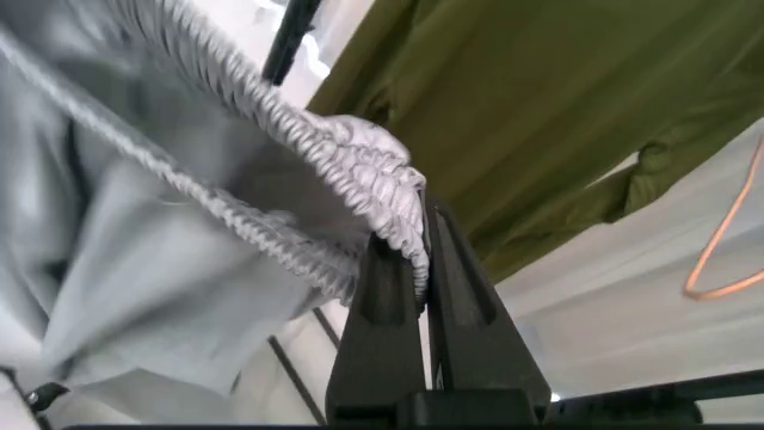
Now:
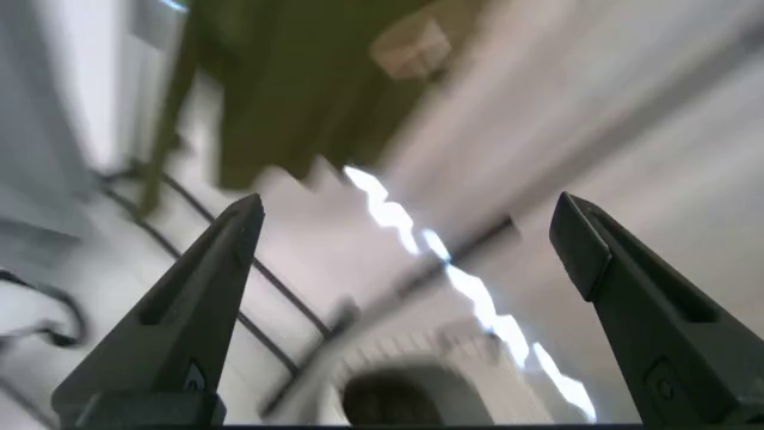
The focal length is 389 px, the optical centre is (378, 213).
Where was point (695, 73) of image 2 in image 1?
out of view
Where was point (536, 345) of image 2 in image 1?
out of view
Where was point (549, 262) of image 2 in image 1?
hidden
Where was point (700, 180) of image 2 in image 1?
out of view
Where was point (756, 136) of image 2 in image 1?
out of view
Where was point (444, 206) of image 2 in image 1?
[537, 304]
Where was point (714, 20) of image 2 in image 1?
out of view
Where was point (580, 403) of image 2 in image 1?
out of view
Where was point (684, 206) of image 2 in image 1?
out of view
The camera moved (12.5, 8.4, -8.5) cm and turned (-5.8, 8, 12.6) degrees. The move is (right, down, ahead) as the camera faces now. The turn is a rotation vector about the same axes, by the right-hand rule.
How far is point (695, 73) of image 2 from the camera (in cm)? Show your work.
Same point in image 1: out of view, so can't triangulate
Depth ≈ 82.6 cm
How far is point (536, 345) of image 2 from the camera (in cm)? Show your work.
Same point in image 1: out of view, so can't triangulate
Depth ≈ 145.4 cm
